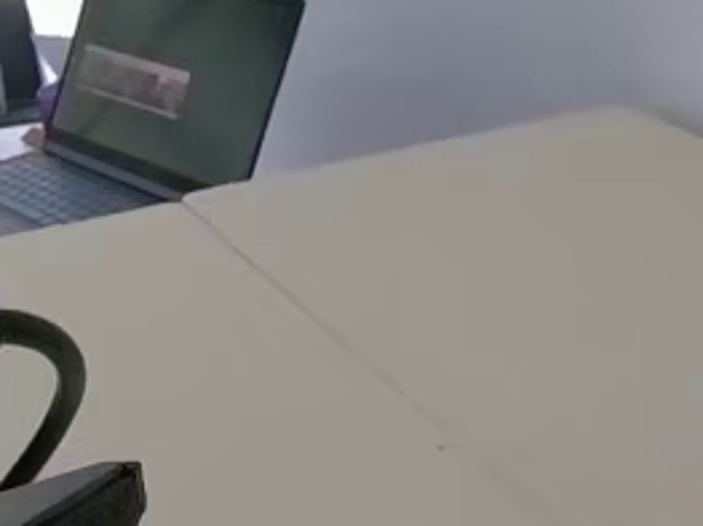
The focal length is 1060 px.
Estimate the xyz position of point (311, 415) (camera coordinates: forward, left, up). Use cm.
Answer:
(46.0, 1.7, -6.7)

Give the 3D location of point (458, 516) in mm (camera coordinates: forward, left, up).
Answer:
(394, -41, -97)

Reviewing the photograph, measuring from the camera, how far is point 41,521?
0.263ft

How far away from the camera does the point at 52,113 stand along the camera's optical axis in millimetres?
1095

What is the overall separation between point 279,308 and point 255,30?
491 mm

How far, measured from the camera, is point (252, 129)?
970mm

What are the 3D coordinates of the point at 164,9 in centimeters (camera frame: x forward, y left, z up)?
(103.9, 17.5, 23.6)

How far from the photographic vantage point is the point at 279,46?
965 millimetres

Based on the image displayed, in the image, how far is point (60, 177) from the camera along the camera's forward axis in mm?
1045

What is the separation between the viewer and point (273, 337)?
1.715ft

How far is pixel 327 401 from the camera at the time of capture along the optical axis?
18.49 inches

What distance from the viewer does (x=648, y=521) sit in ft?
1.275

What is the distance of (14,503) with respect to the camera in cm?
8.6
